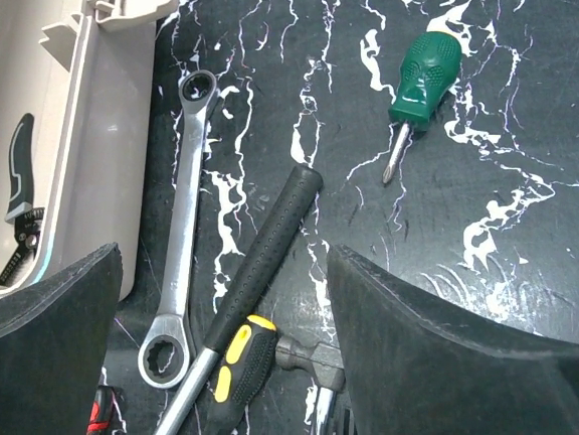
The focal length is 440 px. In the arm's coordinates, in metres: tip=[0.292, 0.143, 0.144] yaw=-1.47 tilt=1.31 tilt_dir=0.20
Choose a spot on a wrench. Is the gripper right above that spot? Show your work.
Wrench: pixel (181, 225)
Spot straight below the gripper: (300, 313)
Error right in the picture ≈ -0.077 m
Error up in the picture ≈ 0.064 m
Picture right, in the arm's axes = (cos(yaw), sin(yaw)) = (cos(-1.47), sin(-1.47)) = (0.101, -0.995)
Picture up, in the arm's axes = (-sin(yaw), cos(yaw)) = (0.995, 0.101)
Move = error right × picture right + error up × picture up = -0.077 × (0.101, -0.995) + 0.064 × (0.995, 0.101) = (0.056, 0.083) m
New position = tip + move = (0.292, 0.143) + (0.056, 0.083) = (0.348, 0.226) m
Distance to move = √(0.056² + 0.083²) = 0.100 m
Lined up (within 0.02 m)? 0.100 ≥ 0.02, so no
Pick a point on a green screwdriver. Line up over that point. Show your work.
Green screwdriver: pixel (418, 84)
Spot straight below the gripper: (300, 313)
Error right in the picture ≈ 0.087 m
Error up in the picture ≈ 0.126 m
Picture right, in the arm's axes = (cos(yaw), sin(yaw)) = (cos(-1.47), sin(-1.47)) = (0.101, -0.995)
Picture up, in the arm's axes = (-sin(yaw), cos(yaw)) = (0.995, 0.101)
Move = error right × picture right + error up × picture up = 0.087 × (0.101, -0.995) + 0.126 × (0.995, 0.101) = (0.134, -0.074) m
New position = tip + move = (0.292, 0.143) + (0.134, -0.074) = (0.426, 0.069) m
Distance to move = √(0.134² + (-0.074)²) = 0.153 m
Lined up before the move (within 0.02 m)? 0.153 ≥ 0.02, so no
